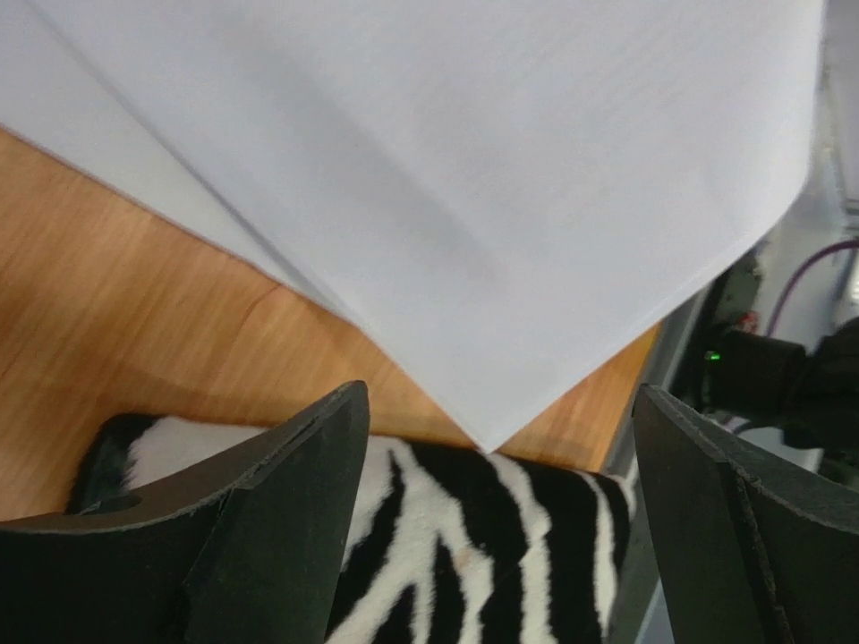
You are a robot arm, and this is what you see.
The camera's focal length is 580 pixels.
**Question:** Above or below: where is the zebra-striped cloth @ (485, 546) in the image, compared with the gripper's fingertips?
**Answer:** below

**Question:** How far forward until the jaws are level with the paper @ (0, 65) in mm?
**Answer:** approximately 39 mm

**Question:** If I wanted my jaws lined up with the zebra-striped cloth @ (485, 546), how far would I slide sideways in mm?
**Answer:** left by 6 mm

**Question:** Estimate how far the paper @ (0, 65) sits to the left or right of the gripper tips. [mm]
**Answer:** left by 107 mm

